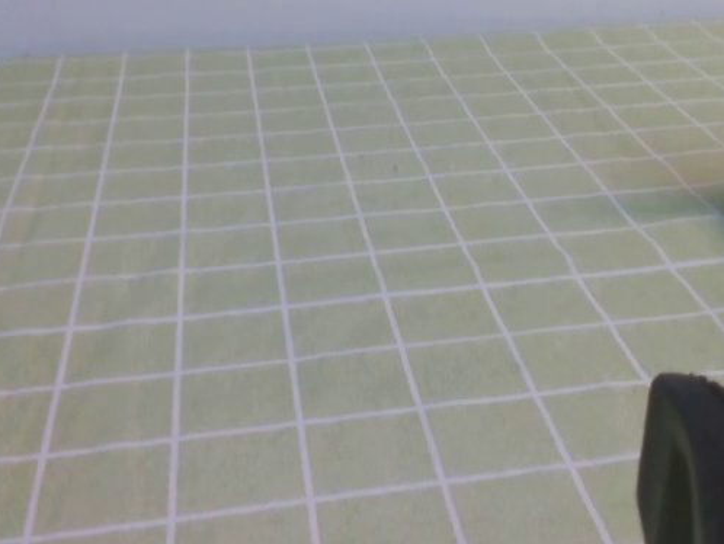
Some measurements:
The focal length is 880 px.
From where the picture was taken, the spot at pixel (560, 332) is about 457 millimeters away.
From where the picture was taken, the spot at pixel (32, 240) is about 537 millimeters away.
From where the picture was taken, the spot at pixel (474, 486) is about 372 millimeters away.
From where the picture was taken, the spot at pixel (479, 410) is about 410 millimeters away.
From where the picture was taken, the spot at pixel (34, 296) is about 490 millimeters away.
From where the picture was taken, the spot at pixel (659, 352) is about 442 millimeters away.
